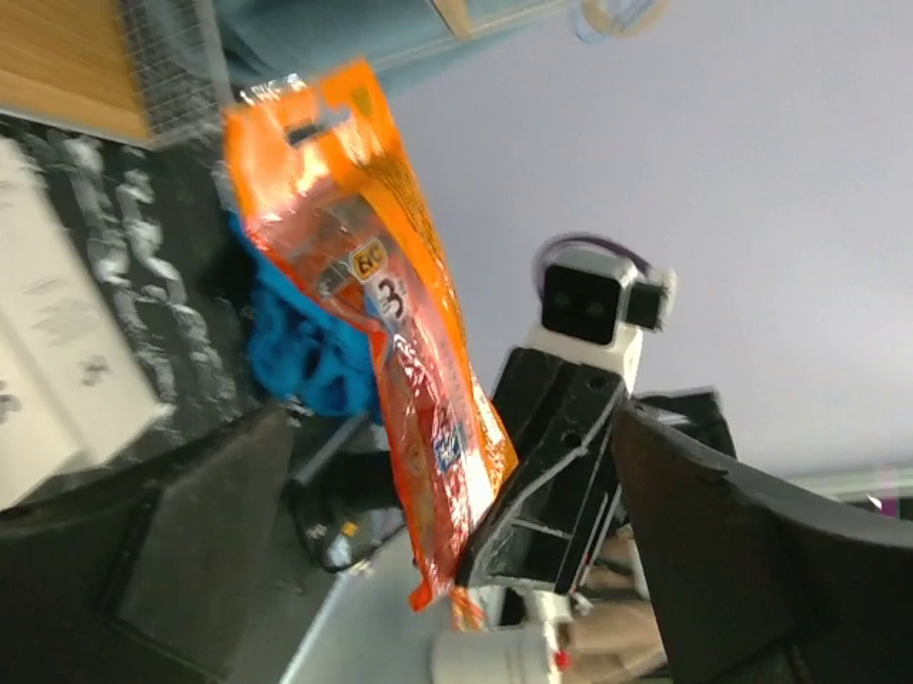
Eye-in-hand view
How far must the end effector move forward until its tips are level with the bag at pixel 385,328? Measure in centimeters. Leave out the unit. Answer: 2.0
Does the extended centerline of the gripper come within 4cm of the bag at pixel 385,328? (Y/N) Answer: Y
